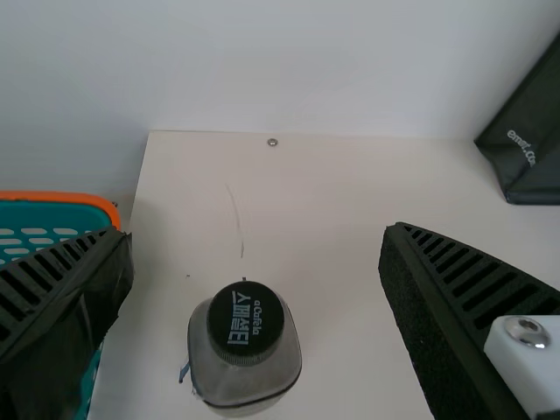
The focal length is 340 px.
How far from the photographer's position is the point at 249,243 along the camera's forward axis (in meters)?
0.384

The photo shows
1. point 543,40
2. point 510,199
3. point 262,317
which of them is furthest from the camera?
point 510,199

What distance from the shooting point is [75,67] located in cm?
38.6

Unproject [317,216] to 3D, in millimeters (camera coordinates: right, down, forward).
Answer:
(45, 14, 415)

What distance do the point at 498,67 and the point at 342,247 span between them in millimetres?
305

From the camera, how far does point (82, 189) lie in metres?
0.543

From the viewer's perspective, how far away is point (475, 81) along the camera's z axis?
44.5 cm

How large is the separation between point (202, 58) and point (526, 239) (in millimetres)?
455

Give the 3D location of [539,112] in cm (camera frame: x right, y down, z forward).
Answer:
(31.8, -11.3, 41.4)

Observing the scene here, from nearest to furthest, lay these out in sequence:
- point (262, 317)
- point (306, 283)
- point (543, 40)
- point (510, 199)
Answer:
point (262, 317) < point (306, 283) < point (543, 40) < point (510, 199)

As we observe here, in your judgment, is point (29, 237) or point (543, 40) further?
point (543, 40)

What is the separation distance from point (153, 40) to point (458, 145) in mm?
445

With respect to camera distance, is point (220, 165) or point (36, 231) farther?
point (220, 165)

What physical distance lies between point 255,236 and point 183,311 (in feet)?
0.364

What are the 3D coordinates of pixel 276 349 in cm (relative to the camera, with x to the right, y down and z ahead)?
(-0.2, 7.2, 16.9)

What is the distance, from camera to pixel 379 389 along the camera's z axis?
1.013ft

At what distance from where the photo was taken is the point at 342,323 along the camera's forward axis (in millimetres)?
342

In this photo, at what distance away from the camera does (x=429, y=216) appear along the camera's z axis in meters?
0.433

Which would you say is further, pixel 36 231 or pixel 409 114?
pixel 409 114

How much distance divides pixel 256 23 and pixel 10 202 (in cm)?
31.3

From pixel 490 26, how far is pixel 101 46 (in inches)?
17.19

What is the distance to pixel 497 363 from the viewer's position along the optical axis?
0.206ft

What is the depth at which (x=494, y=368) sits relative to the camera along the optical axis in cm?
6.3
